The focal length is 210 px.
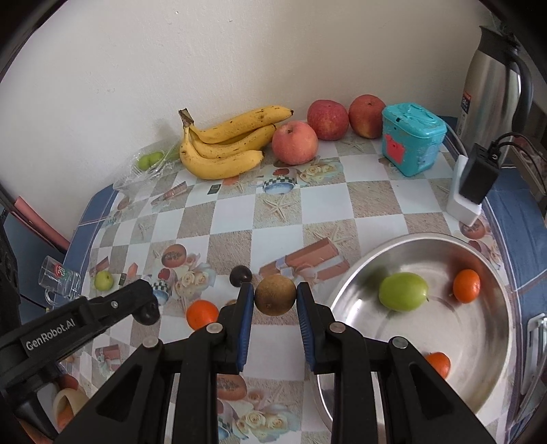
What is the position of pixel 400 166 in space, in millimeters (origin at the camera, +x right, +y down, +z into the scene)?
(187, -99, 253)

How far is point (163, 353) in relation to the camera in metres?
0.064

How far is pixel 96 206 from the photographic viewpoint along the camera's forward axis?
1.700 feet

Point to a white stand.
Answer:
(464, 209)

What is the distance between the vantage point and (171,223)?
0.336m

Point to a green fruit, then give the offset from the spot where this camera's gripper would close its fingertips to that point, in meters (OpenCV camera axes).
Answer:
(403, 291), offset (0.119, 0.015, 0.031)

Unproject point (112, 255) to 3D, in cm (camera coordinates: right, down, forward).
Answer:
(-34.1, 4.3, 35.1)

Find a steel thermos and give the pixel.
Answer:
(493, 79)

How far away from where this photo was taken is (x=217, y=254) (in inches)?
10.89

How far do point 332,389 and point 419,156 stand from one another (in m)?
0.294

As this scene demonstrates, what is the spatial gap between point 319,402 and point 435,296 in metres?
0.162

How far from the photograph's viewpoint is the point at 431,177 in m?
0.244

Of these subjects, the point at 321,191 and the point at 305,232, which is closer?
the point at 305,232

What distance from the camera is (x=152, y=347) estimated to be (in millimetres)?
61

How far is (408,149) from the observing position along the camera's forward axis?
0.217 m

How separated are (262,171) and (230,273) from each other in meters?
0.184

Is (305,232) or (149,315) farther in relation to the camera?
(305,232)

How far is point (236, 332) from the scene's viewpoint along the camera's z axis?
0.078 m

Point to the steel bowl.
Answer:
[472,342]

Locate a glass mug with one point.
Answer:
[57, 277]

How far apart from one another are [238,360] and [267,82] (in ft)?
1.396

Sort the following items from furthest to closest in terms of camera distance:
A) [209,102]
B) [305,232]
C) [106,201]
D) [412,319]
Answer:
[106,201] > [209,102] > [305,232] > [412,319]

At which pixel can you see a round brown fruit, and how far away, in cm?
[274,295], 11.7 cm
